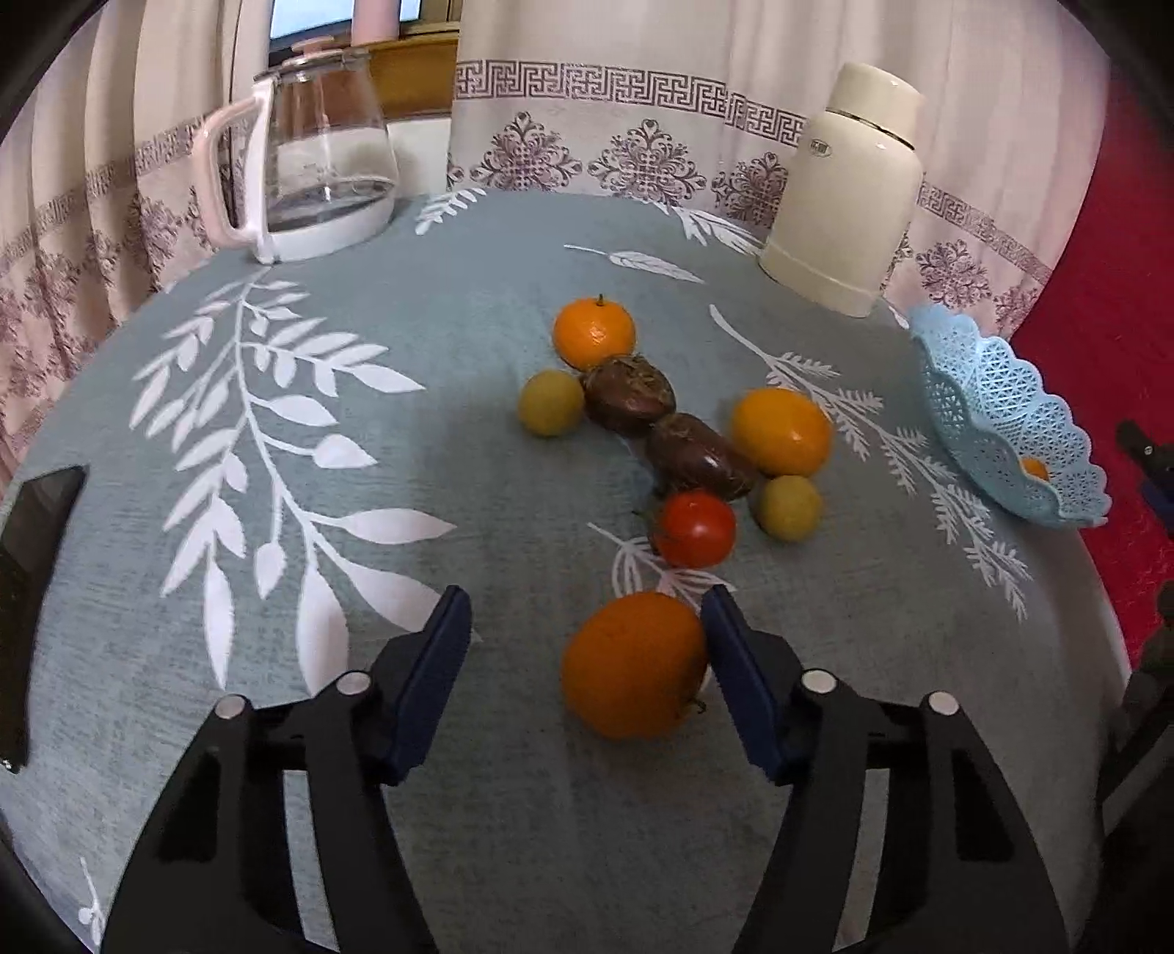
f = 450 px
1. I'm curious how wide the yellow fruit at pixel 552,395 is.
1.0 inches
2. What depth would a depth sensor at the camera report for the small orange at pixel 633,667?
3.7 inches
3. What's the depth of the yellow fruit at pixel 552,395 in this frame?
6.9 inches
